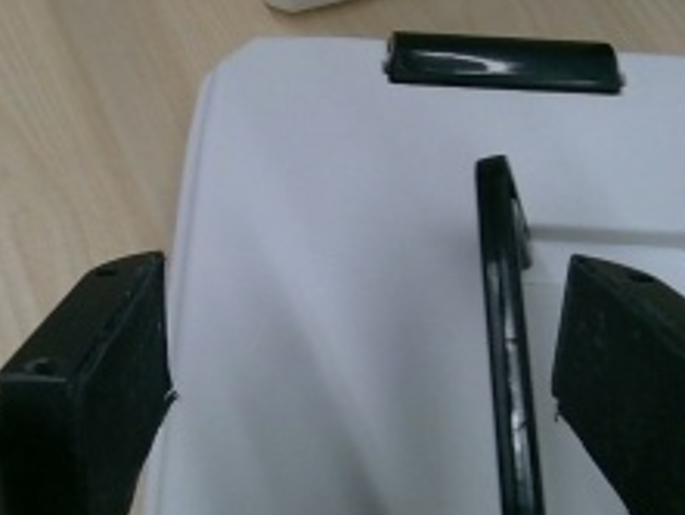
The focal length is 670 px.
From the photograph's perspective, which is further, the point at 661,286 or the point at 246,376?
the point at 246,376

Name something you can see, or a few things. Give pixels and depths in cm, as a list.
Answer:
- black handle [506,389]: 13.1 cm
- black latch [500,60]: 19.9 cm

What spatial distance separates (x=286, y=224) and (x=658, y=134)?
110 mm

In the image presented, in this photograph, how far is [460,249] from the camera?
0.178 m

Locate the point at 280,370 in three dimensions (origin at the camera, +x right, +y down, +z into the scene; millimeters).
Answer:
(-15, 27, 161)

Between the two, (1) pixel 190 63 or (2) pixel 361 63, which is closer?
(2) pixel 361 63

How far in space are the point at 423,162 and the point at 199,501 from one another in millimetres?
103

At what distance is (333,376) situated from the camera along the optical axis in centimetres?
16.2

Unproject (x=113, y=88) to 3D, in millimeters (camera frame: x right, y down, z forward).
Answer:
(-77, -56, 218)

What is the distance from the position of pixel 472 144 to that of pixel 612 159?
3.9cm

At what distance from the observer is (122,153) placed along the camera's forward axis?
0.209 meters

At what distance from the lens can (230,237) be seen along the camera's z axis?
0.172 meters

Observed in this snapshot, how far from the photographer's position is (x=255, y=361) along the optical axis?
16.1 cm

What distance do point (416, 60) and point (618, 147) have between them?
0.202 feet

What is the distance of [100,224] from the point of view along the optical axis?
0.655 ft

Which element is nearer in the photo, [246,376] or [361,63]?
[246,376]

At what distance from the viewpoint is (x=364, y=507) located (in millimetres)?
151

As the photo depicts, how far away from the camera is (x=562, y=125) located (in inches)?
7.67
